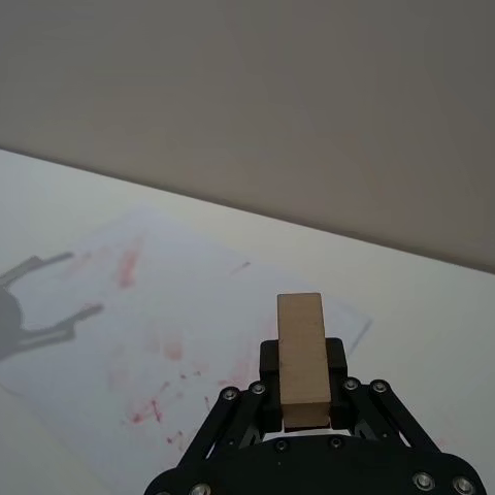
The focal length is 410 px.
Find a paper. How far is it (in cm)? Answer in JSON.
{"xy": [125, 391], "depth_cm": 30.1}
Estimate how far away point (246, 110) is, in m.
0.386
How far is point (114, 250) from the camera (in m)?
0.413
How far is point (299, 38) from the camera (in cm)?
32.3
